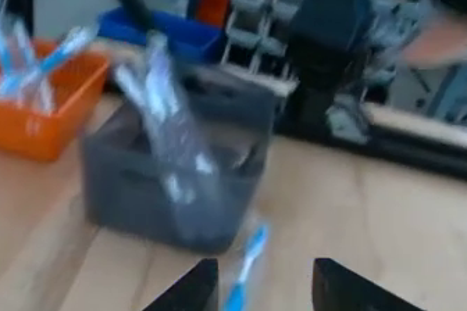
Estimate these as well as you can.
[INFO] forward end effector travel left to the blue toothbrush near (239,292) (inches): 8
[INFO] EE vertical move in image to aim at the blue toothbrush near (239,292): down
